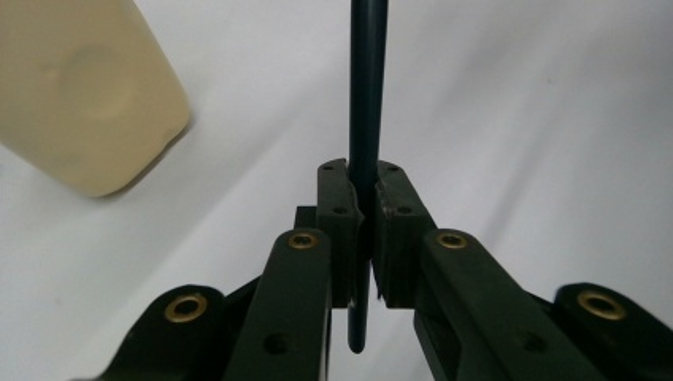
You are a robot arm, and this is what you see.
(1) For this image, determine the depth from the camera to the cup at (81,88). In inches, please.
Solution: 5.9 in
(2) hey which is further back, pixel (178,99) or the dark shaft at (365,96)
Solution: pixel (178,99)
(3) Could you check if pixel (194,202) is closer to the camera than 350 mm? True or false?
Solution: true
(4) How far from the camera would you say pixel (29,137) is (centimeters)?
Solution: 14.5 cm
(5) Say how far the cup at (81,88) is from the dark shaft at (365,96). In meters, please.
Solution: 0.139 m
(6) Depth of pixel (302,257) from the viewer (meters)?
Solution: 0.069 m
